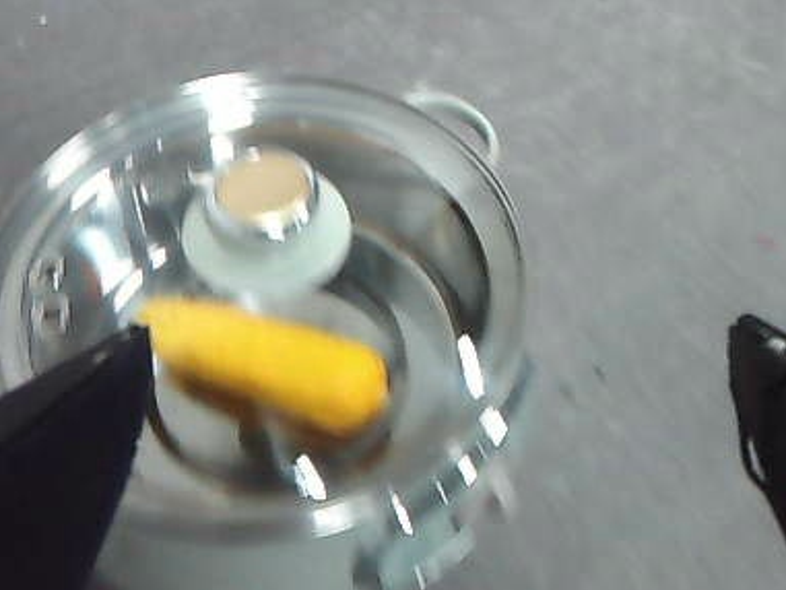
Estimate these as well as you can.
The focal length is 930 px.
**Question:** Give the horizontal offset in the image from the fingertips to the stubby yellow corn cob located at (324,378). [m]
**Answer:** left 0.055

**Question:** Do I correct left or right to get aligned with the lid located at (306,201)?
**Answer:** left

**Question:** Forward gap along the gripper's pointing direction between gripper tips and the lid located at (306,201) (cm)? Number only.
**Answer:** 23.5

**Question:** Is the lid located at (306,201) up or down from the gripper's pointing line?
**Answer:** down

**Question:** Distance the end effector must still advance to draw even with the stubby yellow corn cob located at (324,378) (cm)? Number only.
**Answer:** 26.5

